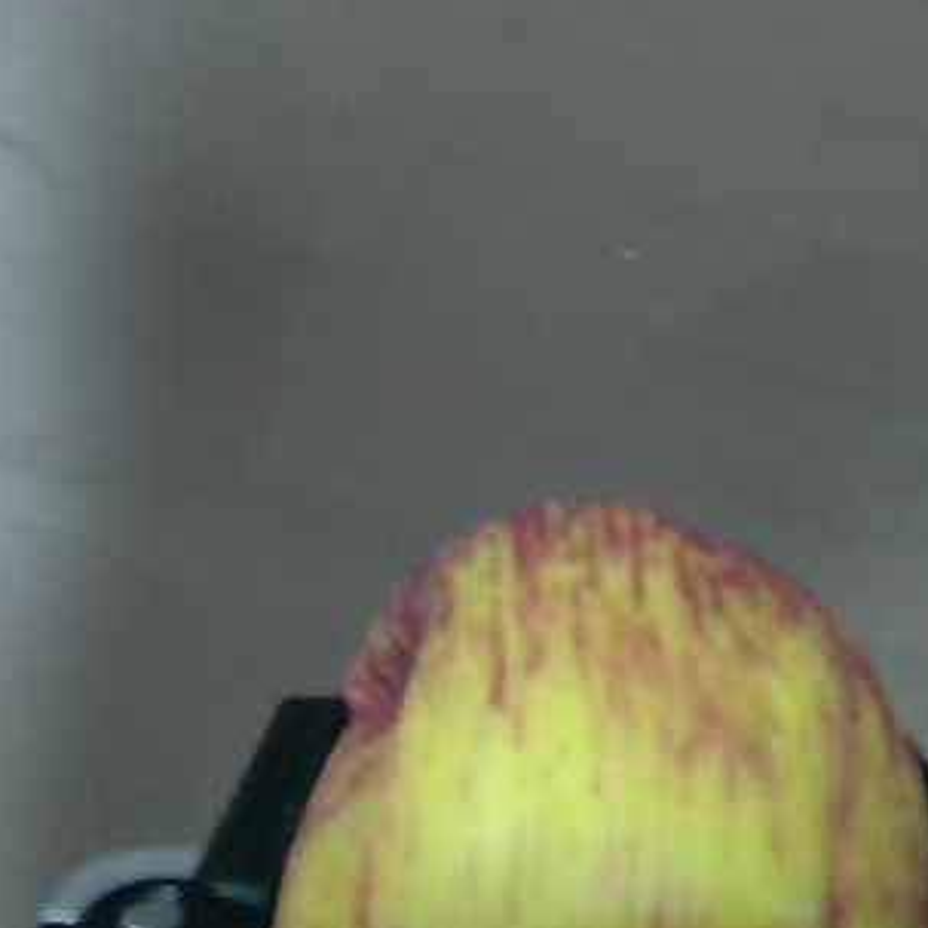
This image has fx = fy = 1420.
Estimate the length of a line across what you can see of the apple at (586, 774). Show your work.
Physical size ≈ 4.7 cm
Edge pixels: (323, 774), (917, 774)
Size in pixels = 917 - 323 = 594 px
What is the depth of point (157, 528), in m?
0.229
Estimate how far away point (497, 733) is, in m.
0.103
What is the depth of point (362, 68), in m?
0.212
